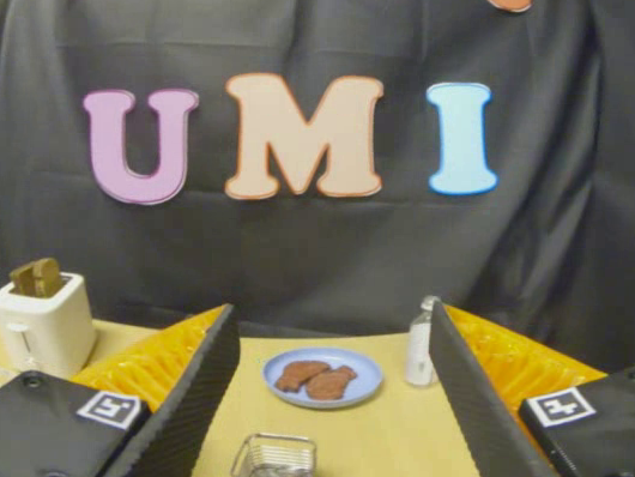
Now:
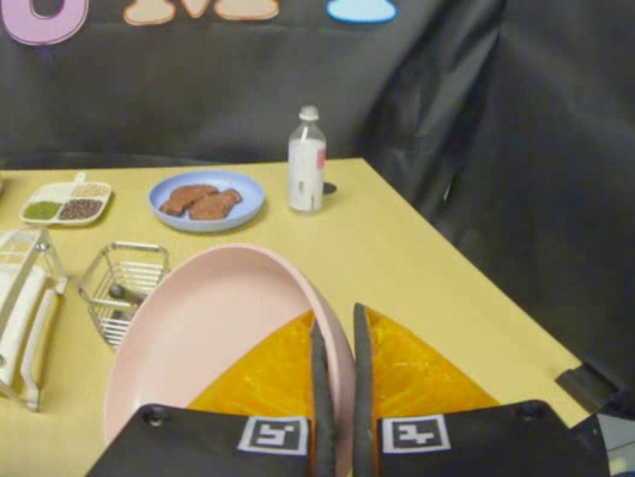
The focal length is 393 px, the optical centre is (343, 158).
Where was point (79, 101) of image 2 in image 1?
[175, 263]
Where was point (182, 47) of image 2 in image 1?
[283, 218]
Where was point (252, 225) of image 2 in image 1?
[370, 401]
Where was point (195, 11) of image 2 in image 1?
[298, 187]
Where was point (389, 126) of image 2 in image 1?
[493, 292]
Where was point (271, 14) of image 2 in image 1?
[374, 191]
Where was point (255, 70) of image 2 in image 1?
[362, 242]
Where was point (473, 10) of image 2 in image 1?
[567, 163]
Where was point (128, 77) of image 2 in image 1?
[230, 245]
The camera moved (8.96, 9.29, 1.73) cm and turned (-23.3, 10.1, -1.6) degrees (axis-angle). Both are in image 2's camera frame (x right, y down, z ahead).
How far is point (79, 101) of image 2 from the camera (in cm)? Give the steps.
In image 1: (175, 263)
Lens distortion: too large to triangulate
Depth by eye ≈ 80.4 cm
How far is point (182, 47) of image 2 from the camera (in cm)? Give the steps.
In image 1: (283, 218)
Lens distortion: too large to triangulate
Depth by eye ≈ 83.7 cm
